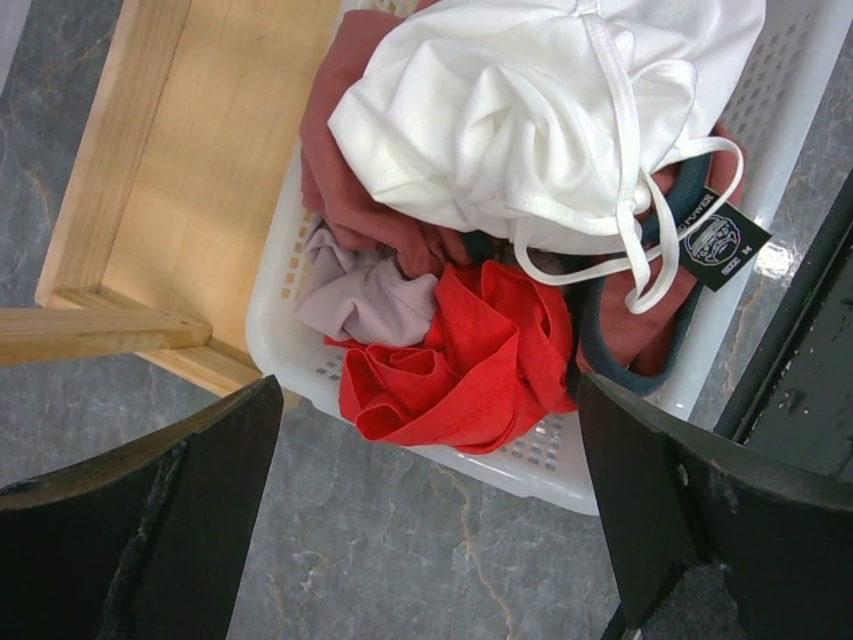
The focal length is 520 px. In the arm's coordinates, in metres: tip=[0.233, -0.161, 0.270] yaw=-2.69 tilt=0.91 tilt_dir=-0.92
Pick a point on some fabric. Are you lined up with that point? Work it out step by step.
Fabric: at (484, 379)
Where the gripper would land, going straight down: (495, 356)
Error right in the picture ≈ -0.005 m
Error up in the picture ≈ -0.013 m
Picture right, in the arm's axes = (cos(yaw), sin(yaw)) = (cos(-2.69), sin(-2.69)) = (-0.900, -0.436)
Picture up, in the arm's axes = (-sin(yaw), cos(yaw)) = (0.436, -0.900)
Move = error right × picture right + error up × picture up = -0.005 × (-0.900, -0.436) + (-0.013) × (0.436, -0.900) = (-0.001, 0.014) m
Goal = tip + move = (0.233, -0.161) + (-0.001, 0.014) = (0.232, -0.147) m
Length of the move = √((-0.001)² + 0.014²) = 0.014 m
Lined up (within 0.02 m)? 0.014 < 0.02, so yes
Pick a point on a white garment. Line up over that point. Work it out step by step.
White garment: at (520, 120)
Where the gripper would land, going straight down: (495, 356)
Error right in the picture ≈ 0.020 m
Error up in the picture ≈ 0.101 m
Picture right, in the arm's axes = (cos(yaw), sin(yaw)) = (cos(-2.69), sin(-2.69)) = (-0.900, -0.436)
Picture up, in the arm's axes = (-sin(yaw), cos(yaw)) = (0.436, -0.900)
Move = error right × picture right + error up × picture up = 0.020 × (-0.900, -0.436) + 0.101 × (0.436, -0.900) = (0.026, -0.100) m
Goal = tip + move = (0.233, -0.161) + (0.026, -0.100) = (0.259, -0.261) m
Length of the move = √(0.026² + (-0.100)²) = 0.103 m
Lined up before moving (within 0.02 m)? 0.103 ≥ 0.02, so no
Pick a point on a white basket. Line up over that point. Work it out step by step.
White basket: at (771, 110)
Where the gripper would land, going straight down: (495, 356)
Error right in the picture ≈ 0.145 m
Error up in the picture ≈ 0.131 m
Picture right, in the arm's axes = (cos(yaw), sin(yaw)) = (cos(-2.69), sin(-2.69)) = (-0.900, -0.436)
Picture up, in the arm's axes = (-sin(yaw), cos(yaw)) = (0.436, -0.900)
Move = error right × picture right + error up × picture up = 0.145 × (-0.900, -0.436) + 0.131 × (0.436, -0.900) = (-0.073, -0.181) m
Goal = tip + move = (0.233, -0.161) + (-0.073, -0.181) = (0.160, -0.342) m
Length of the move = √((-0.073)² + (-0.181)²) = 0.195 m
Lined up before moving (within 0.02 m)? 0.195 ≥ 0.02, so no
